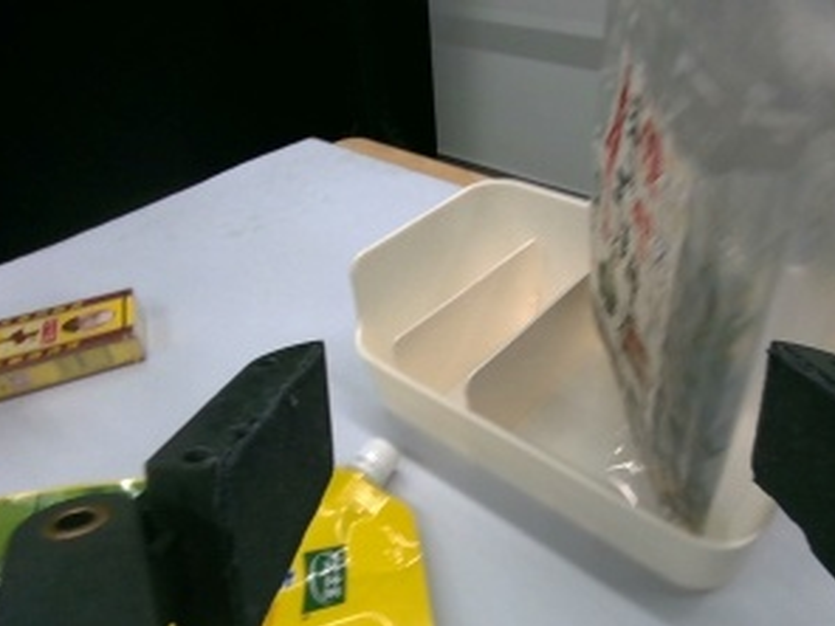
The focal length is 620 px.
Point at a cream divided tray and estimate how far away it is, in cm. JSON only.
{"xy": [537, 430], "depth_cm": 34.3}
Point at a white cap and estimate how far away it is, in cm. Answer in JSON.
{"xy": [376, 461], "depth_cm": 30.9}
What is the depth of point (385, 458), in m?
0.312
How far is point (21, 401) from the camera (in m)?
0.380
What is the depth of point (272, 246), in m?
0.513
